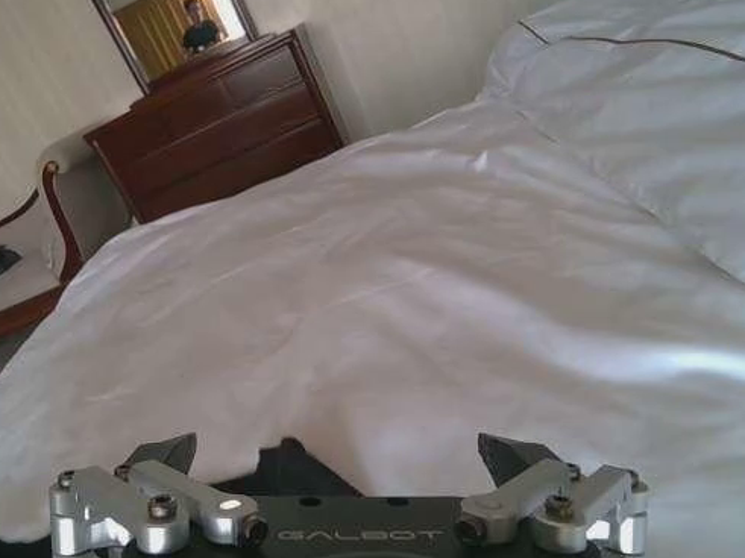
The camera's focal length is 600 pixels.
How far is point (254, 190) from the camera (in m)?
1.43
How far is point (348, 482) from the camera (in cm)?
47.1
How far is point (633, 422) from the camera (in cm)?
40.3
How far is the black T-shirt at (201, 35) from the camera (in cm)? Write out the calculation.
Physical span ≈ 20.5 cm
Edges: (182, 45), (218, 27)
Apparent span = √((218 − 182)² + (45 − 27)²) = 40 px
Distance from the camera = focal length × physical span / apparent span = 600 × 20.5 / 40 = 307.5 cm
